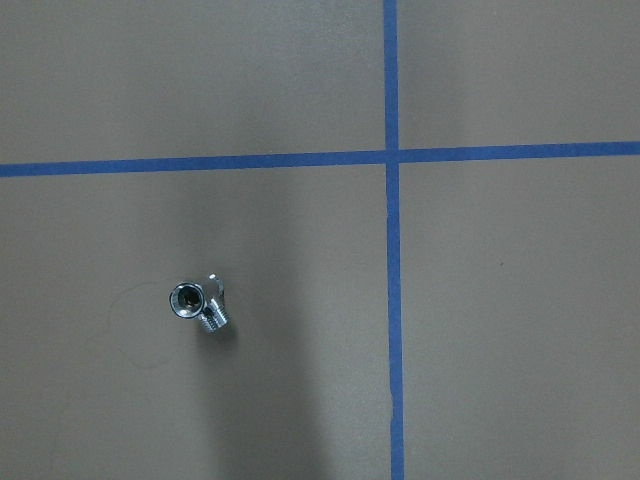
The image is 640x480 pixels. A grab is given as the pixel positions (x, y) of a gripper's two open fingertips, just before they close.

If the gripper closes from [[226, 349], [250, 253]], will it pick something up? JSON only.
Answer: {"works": false, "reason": "slips"}

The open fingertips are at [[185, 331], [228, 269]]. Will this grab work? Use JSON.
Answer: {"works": true}

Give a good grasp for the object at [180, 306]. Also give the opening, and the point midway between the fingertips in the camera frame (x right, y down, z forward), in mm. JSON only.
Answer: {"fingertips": [[164, 312], [243, 288]], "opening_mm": 61, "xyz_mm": [-85, 46, 336]}

